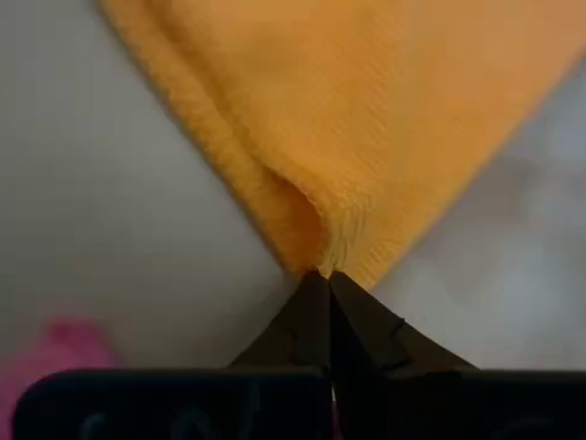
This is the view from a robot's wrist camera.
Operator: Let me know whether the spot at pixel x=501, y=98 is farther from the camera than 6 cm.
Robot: yes
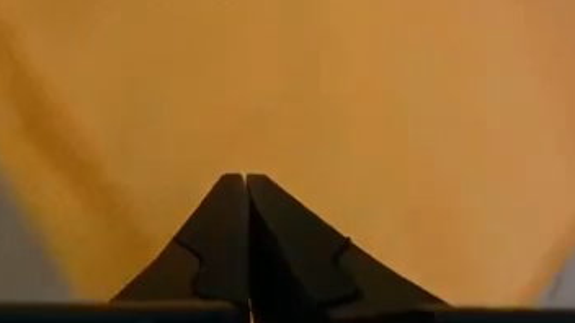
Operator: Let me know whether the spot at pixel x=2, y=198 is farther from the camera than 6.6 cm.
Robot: yes
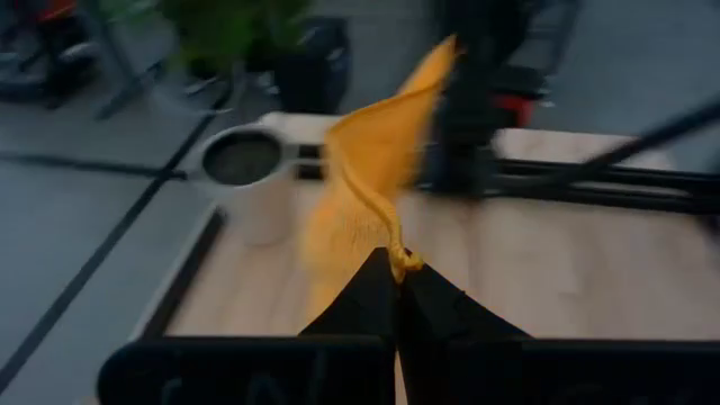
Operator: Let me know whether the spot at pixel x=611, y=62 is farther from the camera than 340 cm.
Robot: no
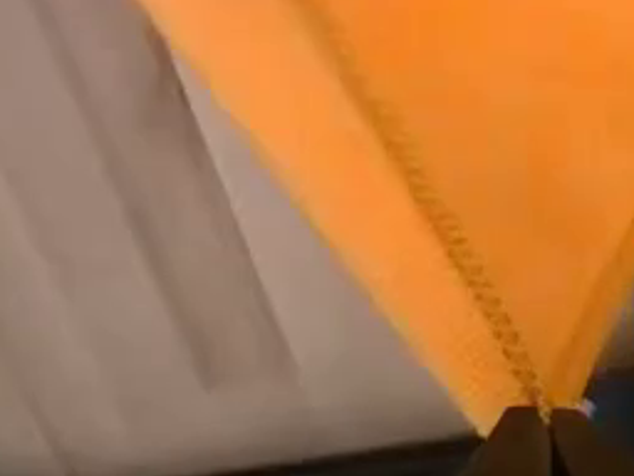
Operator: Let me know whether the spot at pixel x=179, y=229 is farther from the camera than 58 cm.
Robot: no
